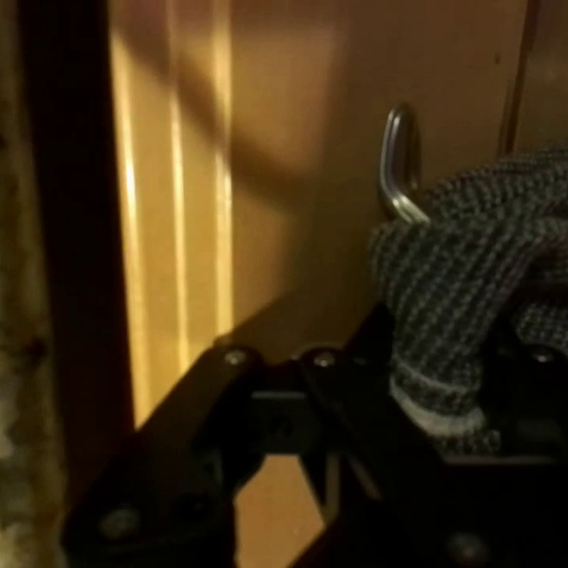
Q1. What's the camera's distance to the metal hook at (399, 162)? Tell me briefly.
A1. That's 17.0 centimeters.

